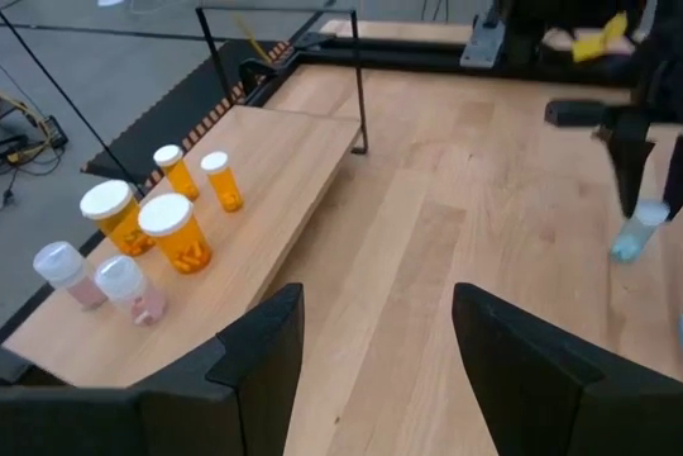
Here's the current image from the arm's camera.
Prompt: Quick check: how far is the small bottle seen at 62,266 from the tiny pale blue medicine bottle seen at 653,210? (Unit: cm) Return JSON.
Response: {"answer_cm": 49.7}

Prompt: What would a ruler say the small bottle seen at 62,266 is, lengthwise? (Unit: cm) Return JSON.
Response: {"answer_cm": 6.7}

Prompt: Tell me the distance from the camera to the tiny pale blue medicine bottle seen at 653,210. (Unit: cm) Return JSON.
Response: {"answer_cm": 34.0}

